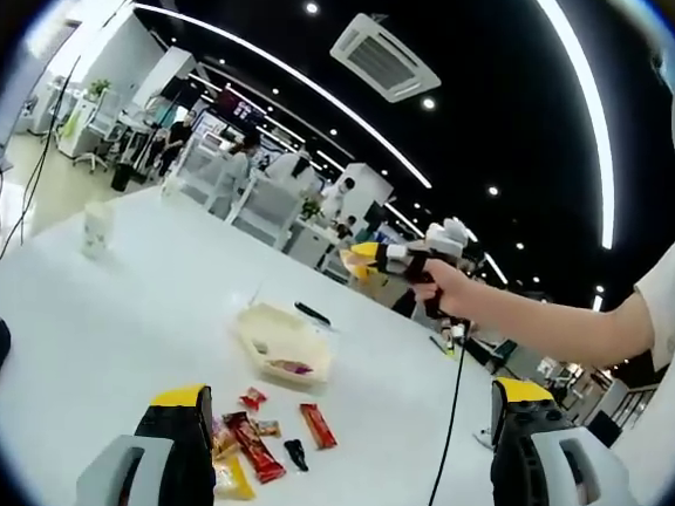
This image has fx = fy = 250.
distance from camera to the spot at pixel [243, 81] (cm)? 437.6 cm.
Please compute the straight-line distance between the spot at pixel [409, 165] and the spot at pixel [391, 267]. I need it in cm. 418.8 cm.
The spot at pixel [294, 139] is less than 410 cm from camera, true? No.
